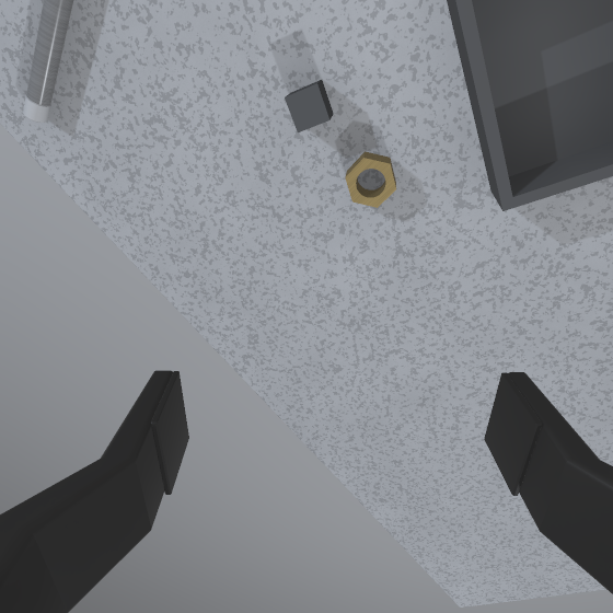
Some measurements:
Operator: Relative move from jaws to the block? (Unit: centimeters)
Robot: Left: 0.6 cm, up: 6.4 cm and forward: 21.3 cm
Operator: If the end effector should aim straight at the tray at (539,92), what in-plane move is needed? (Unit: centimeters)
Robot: Right: 13.7 cm and up: 7.2 cm
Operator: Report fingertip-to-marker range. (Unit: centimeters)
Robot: Around 32.2 cm
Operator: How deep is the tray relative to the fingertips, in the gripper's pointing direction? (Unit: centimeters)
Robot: Around 20.9 cm
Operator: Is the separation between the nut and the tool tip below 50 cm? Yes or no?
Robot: Yes
